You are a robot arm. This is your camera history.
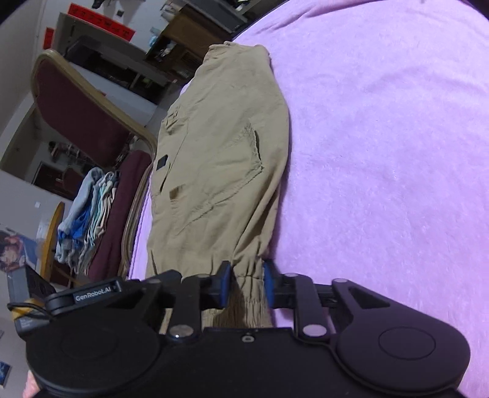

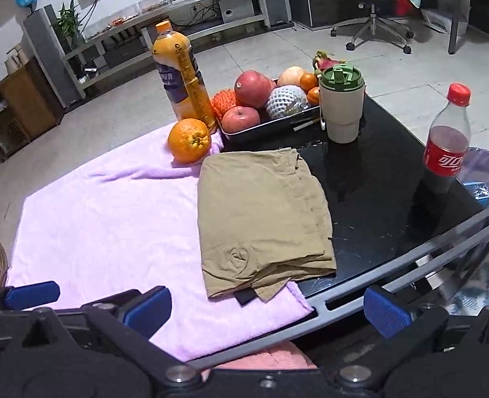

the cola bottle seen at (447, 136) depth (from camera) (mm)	322
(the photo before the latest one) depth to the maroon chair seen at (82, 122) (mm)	528
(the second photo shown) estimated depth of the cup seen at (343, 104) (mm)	531
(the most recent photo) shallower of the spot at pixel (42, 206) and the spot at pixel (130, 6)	spot at pixel (42, 206)
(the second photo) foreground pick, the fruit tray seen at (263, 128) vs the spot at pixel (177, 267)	spot at pixel (177, 267)
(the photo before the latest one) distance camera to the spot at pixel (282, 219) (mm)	175
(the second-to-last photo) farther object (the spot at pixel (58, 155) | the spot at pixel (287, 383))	spot at pixel (58, 155)
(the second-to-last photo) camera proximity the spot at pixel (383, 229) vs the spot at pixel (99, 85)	spot at pixel (383, 229)
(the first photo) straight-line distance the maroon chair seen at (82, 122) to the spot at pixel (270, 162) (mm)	683
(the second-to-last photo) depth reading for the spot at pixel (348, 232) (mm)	134
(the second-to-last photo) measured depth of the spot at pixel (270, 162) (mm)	183
